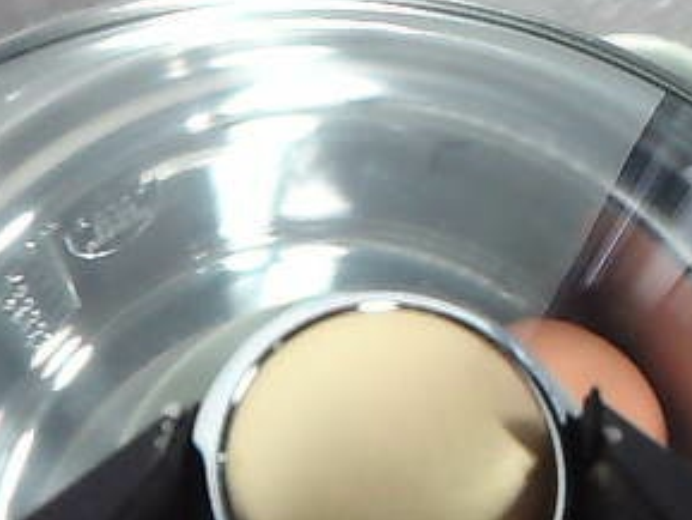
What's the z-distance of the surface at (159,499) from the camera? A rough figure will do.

108mm from the camera.

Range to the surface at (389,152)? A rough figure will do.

I'd say 234mm.

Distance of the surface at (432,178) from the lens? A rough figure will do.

Close to 238mm.

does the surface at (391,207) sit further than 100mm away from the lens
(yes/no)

Yes.

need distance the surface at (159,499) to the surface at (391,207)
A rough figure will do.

Estimated: 144mm.

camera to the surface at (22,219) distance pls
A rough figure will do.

218mm, roughly.

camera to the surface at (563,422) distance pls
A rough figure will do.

Close to 120mm.

